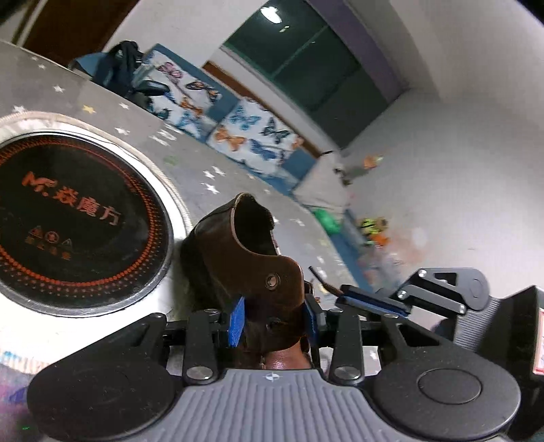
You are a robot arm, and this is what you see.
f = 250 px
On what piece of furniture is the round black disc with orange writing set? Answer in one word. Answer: Table
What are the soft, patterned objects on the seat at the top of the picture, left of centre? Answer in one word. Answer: Cushions
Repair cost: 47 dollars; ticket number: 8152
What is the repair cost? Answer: The repair cost is 47 dollars.
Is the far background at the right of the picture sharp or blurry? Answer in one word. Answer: Blurry
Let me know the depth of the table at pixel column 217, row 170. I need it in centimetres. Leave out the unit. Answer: 47
